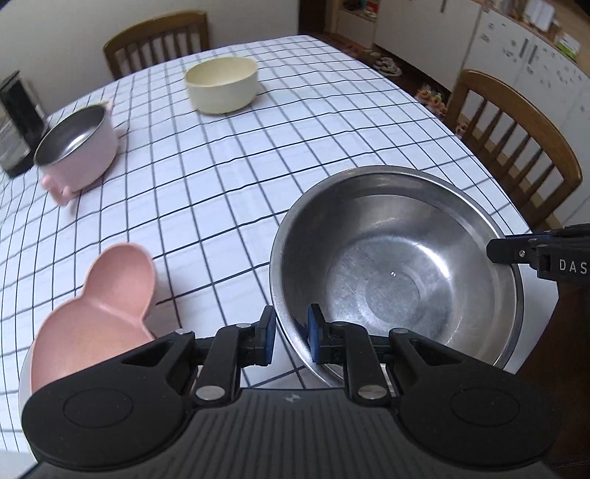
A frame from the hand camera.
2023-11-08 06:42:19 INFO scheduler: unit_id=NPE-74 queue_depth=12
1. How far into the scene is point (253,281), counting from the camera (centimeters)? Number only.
23.3
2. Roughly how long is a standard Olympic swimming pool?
A standard Olympic swimming pool is 50 metres long.
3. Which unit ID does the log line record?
The log line records the unit ID NPE-74.
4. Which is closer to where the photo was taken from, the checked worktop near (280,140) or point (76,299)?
point (76,299)
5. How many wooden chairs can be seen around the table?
Two wooden chairs can be seen.
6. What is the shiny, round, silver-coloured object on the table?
It is a large metal mixing bowl.
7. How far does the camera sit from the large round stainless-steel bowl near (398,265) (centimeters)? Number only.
20.5
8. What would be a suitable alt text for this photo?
A robot gripper's view of a table with a grid-patterned covering, set with bowls and dishes.
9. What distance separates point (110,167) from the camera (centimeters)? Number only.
30.5
